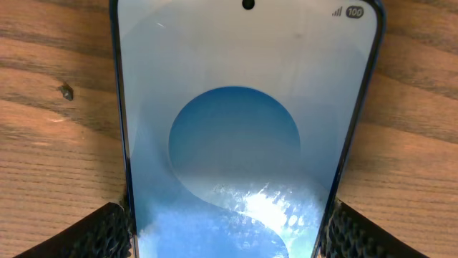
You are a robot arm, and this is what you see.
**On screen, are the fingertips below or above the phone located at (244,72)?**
below

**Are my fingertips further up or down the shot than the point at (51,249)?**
up

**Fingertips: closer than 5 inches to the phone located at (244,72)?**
yes

